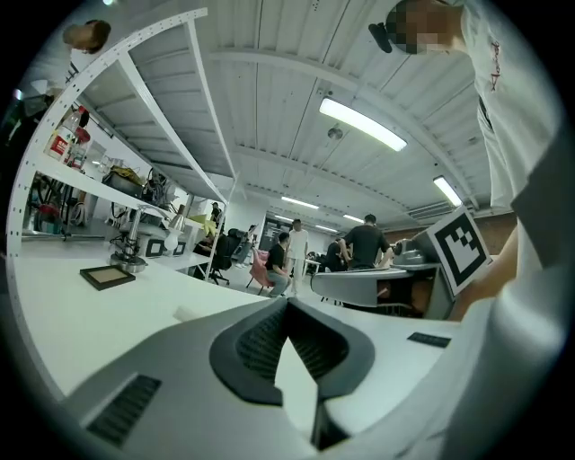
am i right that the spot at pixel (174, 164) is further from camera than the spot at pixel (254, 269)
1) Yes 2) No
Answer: 2
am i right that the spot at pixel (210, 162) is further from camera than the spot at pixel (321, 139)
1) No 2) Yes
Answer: 1
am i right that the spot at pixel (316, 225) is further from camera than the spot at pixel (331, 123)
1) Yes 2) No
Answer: 1
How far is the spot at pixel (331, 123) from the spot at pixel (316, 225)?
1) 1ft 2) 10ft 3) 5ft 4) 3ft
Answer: 2
